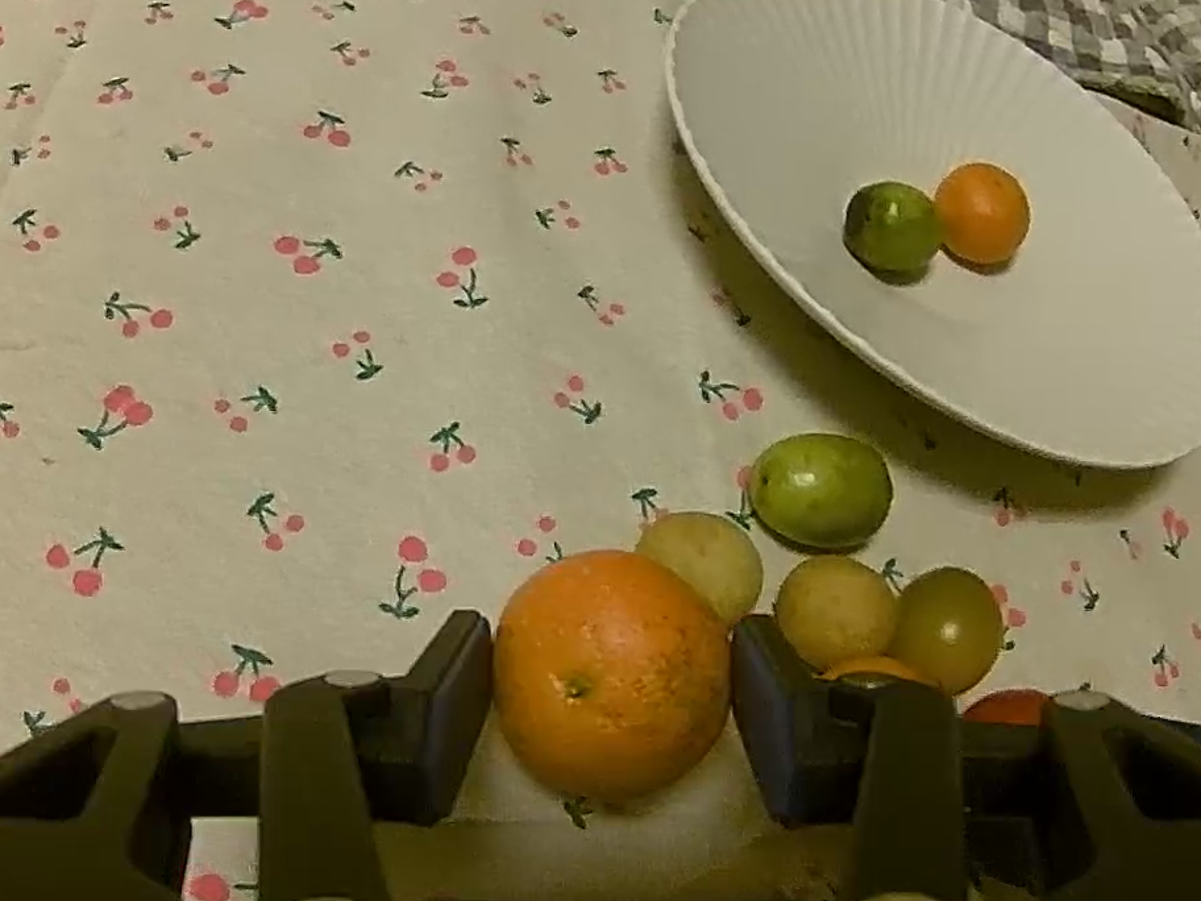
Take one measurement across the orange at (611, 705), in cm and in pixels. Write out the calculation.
Actual size ~ 4.2 cm
Opposite edges: (611, 551), (611, 808)
Size in pixels = 808 - 551 = 257 px
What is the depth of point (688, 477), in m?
0.238
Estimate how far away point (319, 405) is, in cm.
22.1
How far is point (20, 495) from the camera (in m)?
0.184
